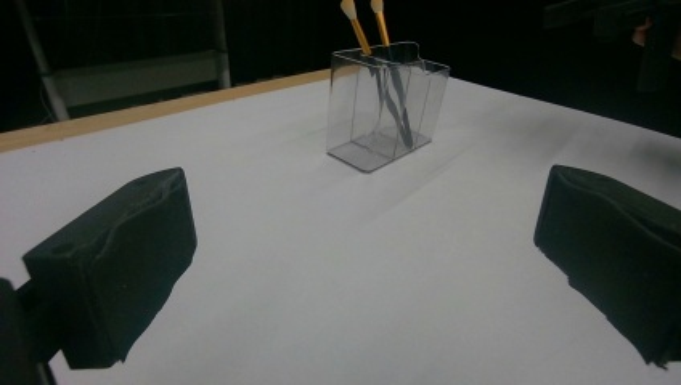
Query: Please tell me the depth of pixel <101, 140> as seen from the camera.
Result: Approximately 35.6 cm
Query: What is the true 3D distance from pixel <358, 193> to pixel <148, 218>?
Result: Approximately 25.0 cm
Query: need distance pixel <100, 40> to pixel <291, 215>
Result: Approximately 174.6 cm
